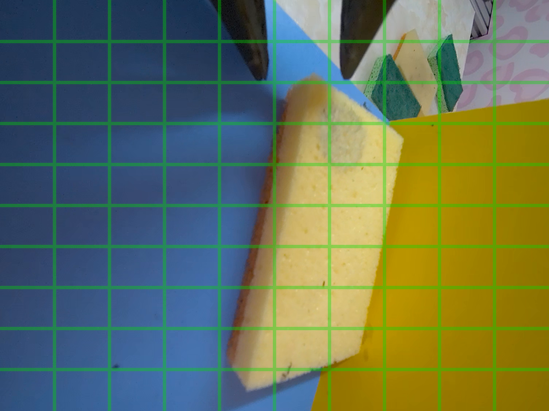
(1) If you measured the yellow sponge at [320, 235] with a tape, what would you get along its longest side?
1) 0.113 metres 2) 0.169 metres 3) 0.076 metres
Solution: 1) 0.113 metres
